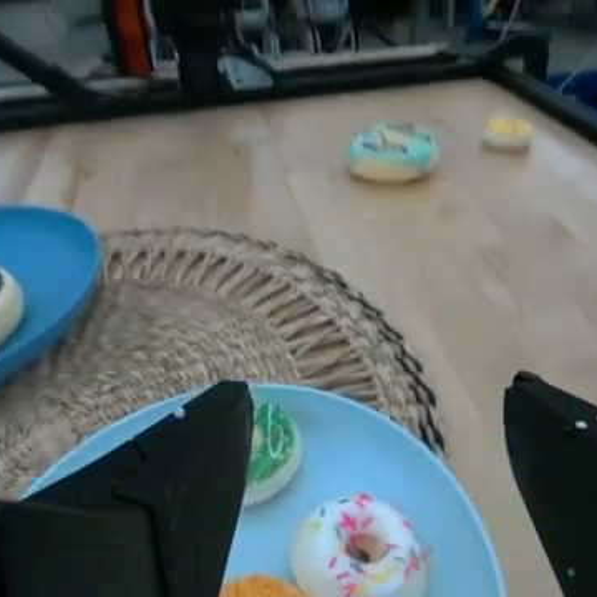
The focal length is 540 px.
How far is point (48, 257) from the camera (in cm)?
35.9
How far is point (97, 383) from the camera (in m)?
0.287
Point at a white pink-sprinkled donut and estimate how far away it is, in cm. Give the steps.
Position in the image: (359, 554)
Edge pixels: (292, 544), (420, 544)
Size in the image = 420 - 292 = 128 px
True size ≈ 4.6 cm
Distance = focal length * true size / size in the image = 540 * 4.6 / 128 = 19.4 cm
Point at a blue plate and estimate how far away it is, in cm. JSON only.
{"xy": [30, 239], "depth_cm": 36.9}
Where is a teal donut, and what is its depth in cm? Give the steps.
Position in the image: (392, 156)
Edge pixels: (347, 152), (436, 152)
Size in the image = 436 - 347 = 89 px
True size ≈ 7.7 cm
Distance = focal length * true size / size in the image = 540 * 7.7 / 89 = 46.7 cm
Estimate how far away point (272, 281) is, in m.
0.357
